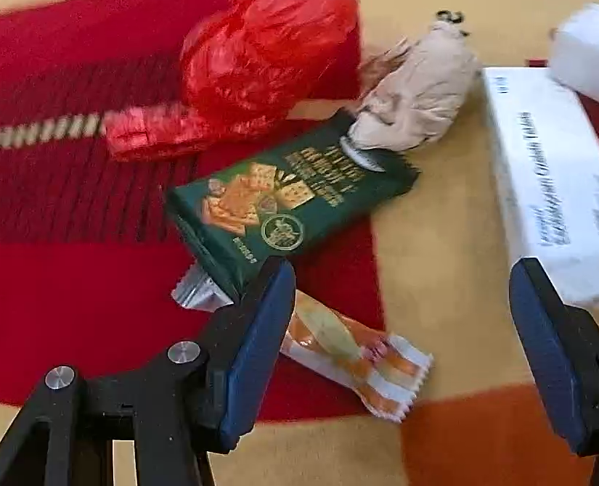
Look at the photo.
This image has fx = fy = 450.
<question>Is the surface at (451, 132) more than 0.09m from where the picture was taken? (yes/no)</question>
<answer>yes</answer>
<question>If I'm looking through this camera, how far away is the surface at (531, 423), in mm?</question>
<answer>around 139mm</answer>
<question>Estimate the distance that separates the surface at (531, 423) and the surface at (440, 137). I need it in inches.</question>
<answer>around 5.2in</answer>
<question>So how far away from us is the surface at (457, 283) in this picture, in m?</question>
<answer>around 0.165m</answer>
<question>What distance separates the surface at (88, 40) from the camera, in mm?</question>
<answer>around 230mm</answer>
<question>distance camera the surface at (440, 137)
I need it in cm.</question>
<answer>around 19.3cm</answer>
